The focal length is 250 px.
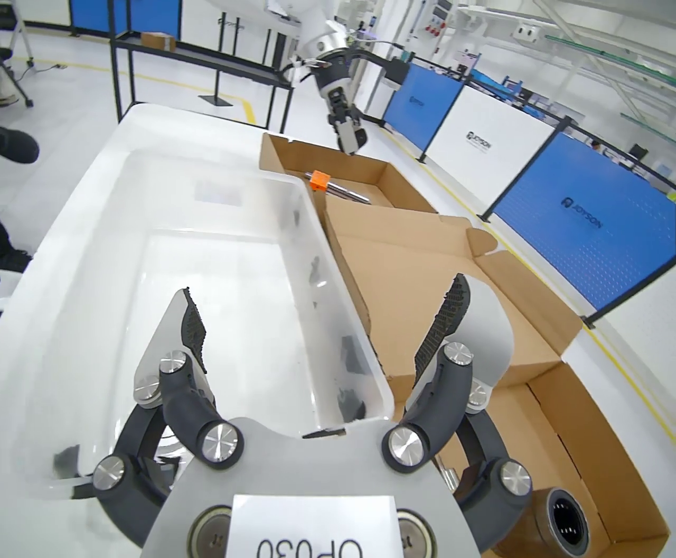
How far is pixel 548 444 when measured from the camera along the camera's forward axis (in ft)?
0.985

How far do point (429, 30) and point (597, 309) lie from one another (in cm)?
419.7

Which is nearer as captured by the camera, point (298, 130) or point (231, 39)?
point (298, 130)

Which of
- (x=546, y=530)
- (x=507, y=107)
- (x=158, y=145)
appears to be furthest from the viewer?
(x=507, y=107)

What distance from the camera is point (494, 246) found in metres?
0.423

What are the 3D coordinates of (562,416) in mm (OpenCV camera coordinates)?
(313, 179, 309)

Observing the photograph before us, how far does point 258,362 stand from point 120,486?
0.198 m

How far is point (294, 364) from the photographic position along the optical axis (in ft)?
0.864

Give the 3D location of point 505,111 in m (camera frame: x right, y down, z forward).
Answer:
(1.904, -1.727, 2.478)

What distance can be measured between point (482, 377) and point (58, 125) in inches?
102.92

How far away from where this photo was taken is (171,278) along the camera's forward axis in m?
0.287

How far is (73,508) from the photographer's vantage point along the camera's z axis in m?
0.152

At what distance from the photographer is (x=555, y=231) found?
2.189 meters

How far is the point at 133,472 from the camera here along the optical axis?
0.063 metres

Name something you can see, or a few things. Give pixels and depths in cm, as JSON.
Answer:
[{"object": "dark cylindrical bushing", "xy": [567, 520], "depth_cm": 18.4}]

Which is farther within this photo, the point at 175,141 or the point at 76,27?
the point at 76,27

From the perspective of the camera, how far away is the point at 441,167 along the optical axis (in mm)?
3327

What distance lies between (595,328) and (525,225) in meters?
1.081
